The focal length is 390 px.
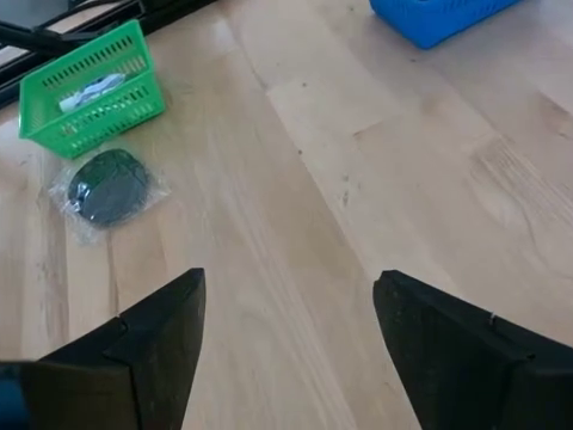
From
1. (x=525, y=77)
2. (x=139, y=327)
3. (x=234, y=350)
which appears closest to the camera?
(x=139, y=327)

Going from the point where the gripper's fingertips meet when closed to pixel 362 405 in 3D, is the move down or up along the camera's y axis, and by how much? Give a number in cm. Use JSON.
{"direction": "down", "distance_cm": 9.4}

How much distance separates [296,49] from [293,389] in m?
0.34

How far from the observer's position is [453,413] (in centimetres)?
7.5

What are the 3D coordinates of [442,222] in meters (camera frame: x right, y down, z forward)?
(0.109, 0.006, 0.282)

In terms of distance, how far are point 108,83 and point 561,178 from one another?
1.463 ft

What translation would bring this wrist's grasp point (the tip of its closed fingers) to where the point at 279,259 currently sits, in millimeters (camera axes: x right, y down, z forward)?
(-6, 14, 185)

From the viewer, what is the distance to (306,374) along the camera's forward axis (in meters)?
0.25

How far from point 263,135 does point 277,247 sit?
12.0 cm

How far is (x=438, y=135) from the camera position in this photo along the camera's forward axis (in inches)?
12.65

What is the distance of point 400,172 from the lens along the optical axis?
1.019 ft

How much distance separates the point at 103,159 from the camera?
39.0 cm

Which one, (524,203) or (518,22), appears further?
(518,22)

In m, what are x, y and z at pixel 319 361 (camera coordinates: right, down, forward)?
(0.021, 0.094, 0.251)

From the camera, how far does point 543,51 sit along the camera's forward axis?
341mm

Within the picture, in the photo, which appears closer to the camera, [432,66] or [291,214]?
[291,214]

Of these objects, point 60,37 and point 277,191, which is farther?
point 60,37

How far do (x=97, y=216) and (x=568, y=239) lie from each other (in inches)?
14.55

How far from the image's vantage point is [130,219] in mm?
348

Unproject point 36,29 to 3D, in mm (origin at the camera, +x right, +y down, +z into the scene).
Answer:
(-320, -238, 467)

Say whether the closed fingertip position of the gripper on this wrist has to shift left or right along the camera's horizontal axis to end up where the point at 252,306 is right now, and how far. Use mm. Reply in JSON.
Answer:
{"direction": "left", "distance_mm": 26}

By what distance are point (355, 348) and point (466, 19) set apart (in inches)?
12.02

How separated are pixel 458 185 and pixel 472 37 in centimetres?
16.5

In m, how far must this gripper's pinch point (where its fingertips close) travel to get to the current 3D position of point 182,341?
0.04

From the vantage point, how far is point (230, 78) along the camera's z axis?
1.374 feet

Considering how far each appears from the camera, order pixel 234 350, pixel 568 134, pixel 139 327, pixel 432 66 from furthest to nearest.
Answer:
pixel 432 66, pixel 568 134, pixel 234 350, pixel 139 327

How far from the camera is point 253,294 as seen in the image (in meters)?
0.28
